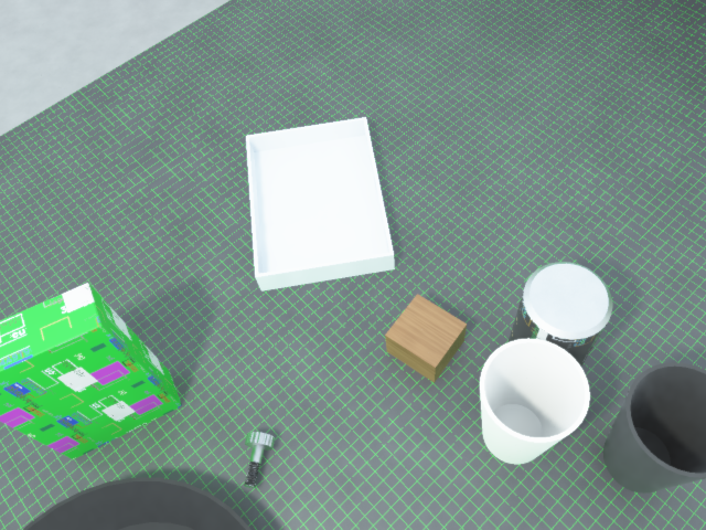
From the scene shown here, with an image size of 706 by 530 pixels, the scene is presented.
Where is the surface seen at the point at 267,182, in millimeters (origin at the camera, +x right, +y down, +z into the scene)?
(-94, -90, 701)

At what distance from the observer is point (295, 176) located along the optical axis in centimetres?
70.2

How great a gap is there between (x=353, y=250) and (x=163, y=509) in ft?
0.956

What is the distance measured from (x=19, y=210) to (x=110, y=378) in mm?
325

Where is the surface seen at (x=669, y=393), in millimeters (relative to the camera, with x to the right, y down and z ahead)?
(242, 99, 474)

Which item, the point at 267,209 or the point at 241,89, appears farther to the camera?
the point at 241,89

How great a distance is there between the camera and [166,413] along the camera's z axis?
0.576 m

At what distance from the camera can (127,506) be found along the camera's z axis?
517mm

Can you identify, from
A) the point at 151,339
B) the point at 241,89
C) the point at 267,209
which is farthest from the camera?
the point at 241,89

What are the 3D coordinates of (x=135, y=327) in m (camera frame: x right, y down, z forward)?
(-0.212, 0.061, 0.626)

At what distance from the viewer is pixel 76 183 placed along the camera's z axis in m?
0.727

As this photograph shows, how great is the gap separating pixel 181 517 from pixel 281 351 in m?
0.163

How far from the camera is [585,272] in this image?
0.477 metres

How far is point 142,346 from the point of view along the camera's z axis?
0.534 meters

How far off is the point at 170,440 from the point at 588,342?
364mm

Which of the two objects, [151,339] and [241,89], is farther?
[241,89]

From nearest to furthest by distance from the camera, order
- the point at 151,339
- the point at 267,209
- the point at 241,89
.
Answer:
the point at 151,339 → the point at 267,209 → the point at 241,89

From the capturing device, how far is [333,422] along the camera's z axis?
0.560 m

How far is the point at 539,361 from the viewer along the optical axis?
0.482 metres

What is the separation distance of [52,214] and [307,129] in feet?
0.962

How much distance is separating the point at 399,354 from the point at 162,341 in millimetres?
229

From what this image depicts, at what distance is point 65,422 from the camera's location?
509 millimetres
